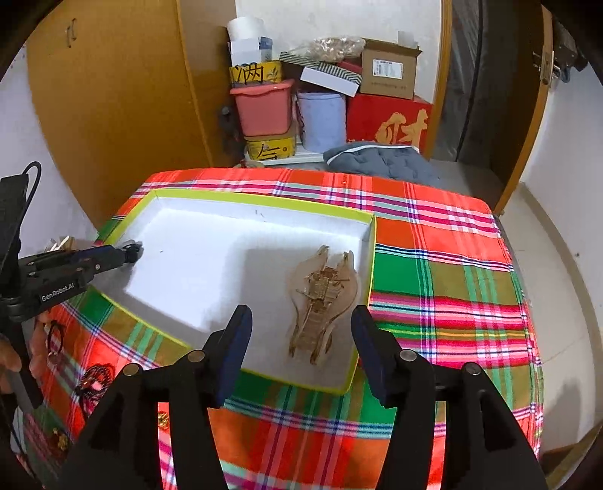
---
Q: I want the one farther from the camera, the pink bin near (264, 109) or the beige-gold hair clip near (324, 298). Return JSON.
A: {"answer": "pink bin"}
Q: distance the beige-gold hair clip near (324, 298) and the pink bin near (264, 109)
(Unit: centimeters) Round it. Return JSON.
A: {"answer_cm": 81}
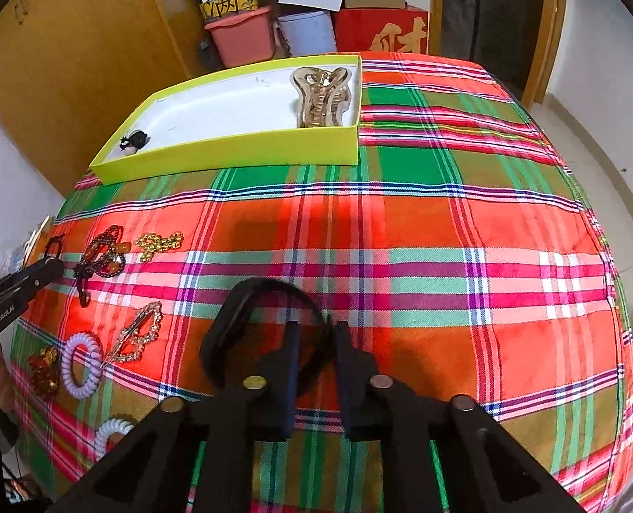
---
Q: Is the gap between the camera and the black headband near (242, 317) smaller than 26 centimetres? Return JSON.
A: {"answer": true}
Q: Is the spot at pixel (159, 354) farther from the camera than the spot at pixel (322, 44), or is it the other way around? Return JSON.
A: {"answer": "spot at pixel (322, 44)"}
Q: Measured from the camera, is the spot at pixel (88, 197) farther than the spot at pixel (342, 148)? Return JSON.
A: {"answer": true}
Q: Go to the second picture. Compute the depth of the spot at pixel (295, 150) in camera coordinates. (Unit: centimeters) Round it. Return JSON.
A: {"answer_cm": 17}
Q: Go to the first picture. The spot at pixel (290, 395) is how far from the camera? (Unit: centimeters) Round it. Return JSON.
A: {"answer_cm": 14}
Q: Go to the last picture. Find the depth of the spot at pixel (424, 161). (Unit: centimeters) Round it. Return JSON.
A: {"answer_cm": 18}
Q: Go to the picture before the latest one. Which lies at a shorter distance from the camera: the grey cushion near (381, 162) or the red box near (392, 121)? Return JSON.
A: {"answer": "grey cushion"}
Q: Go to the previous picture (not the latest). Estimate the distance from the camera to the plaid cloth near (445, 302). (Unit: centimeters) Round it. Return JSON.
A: {"answer_cm": 17}
